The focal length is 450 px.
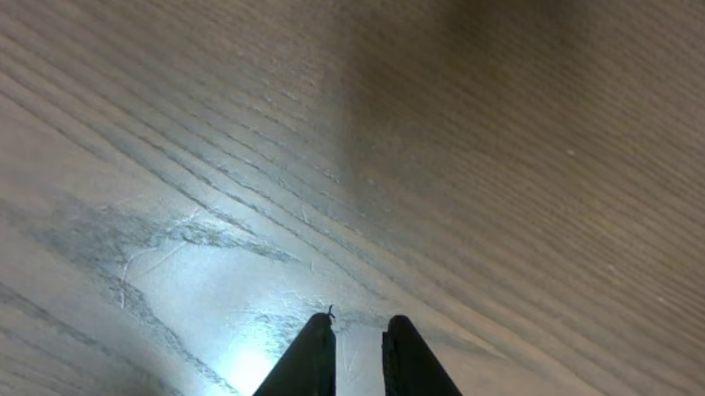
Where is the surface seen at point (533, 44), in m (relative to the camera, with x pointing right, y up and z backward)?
(0.077, 0.065, -0.184)

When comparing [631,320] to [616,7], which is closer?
[616,7]

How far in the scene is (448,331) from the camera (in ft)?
0.68

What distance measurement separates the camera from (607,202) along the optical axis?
0.651 ft

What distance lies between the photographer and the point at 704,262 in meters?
0.21

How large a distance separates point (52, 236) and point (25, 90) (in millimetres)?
61

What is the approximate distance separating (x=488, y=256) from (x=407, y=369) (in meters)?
0.14

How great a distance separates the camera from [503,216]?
0.648 ft

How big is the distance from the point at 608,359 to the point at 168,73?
0.24 metres

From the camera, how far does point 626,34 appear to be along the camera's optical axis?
7.29 inches

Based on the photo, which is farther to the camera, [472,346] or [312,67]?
[472,346]

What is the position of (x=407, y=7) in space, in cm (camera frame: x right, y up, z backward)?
(2.3, 7.9, -17.9)

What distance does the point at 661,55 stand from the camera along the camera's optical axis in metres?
0.19

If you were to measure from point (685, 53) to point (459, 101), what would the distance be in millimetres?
102

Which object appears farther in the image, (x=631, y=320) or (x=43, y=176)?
(x=631, y=320)

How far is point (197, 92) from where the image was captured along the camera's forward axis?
0.596 feet

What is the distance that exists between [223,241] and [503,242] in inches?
4.88

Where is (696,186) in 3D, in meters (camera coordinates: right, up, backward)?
(0.158, 0.005, -0.199)

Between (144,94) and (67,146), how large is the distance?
0.04m

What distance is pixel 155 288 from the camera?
0.20m

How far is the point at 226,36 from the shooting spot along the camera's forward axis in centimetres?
17.8
